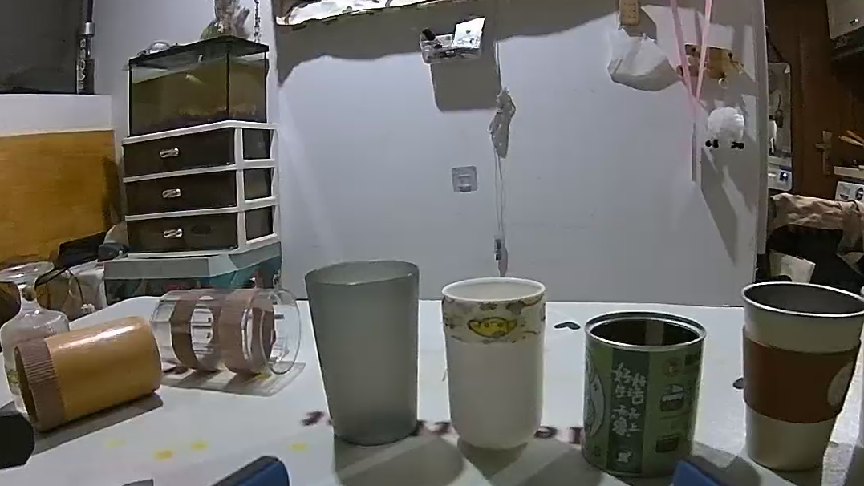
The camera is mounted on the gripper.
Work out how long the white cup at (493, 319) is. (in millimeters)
Roughly 107 mm

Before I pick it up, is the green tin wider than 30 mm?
Yes

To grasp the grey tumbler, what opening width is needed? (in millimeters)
Roughly 65 mm

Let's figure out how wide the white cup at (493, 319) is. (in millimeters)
Roughly 58 mm

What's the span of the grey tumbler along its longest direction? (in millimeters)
Roughly 122 mm

